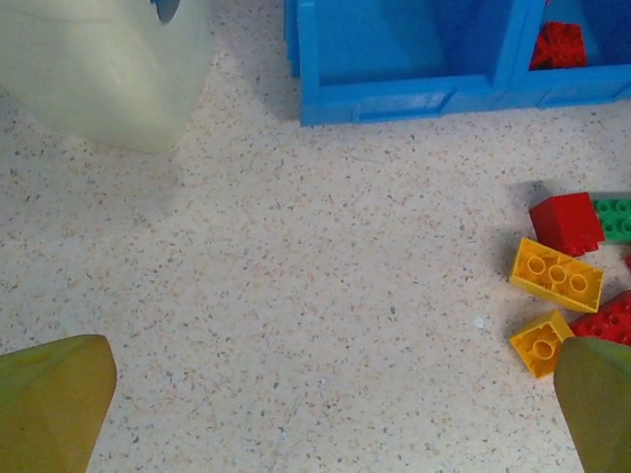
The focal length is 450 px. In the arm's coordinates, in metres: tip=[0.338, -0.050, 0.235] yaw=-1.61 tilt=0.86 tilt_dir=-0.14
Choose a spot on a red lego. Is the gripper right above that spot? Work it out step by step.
Red lego: at (567, 223)
Where the gripper would land: (294, 373)
Offset right in the picture ≈ 0.190 m
Offset up in the picture ≈ 0.102 m
Picture right, in the arm's axes = (cos(yaw), sin(yaw)) = (cos(-1.61), sin(-1.61)) = (-0.039, -0.999)
Picture up, in the arm's axes = (-sin(yaw), cos(yaw)) = (0.999, -0.039)
Move = offset right × picture right + offset up × picture up = 0.190 × (-0.039, -0.999) + 0.102 × (0.999, -0.039) = (0.094, -0.194) m
Goal = tip + move = (0.338, -0.050) + (0.094, -0.194) = (0.432, -0.244) m
Distance to move = √(0.094² + (-0.194)²) = 0.216 m
Lined up (within 0.02 m)? 0.216 ≥ 0.02, so no
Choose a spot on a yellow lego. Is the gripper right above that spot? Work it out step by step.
Yellow lego: at (544, 272)
Where the gripper would land: (294, 373)
Offset right in the picture ≈ 0.176 m
Offset up in the picture ≈ 0.069 m
Picture right, in the arm's axes = (cos(yaw), sin(yaw)) = (cos(-1.61), sin(-1.61)) = (-0.039, -0.999)
Picture up, in the arm's axes = (-sin(yaw), cos(yaw)) = (0.999, -0.039)
Move = offset right × picture right + offset up × picture up = 0.176 × (-0.039, -0.999) + 0.069 × (0.999, -0.039) = (0.062, -0.179) m
Goal = tip + move = (0.338, -0.050) + (0.062, -0.179) = (0.400, -0.229) m
Distance to move = √(0.062² + (-0.179)²) = 0.189 m
Lined up (within 0.02 m)? 0.189 ≥ 0.02, so no
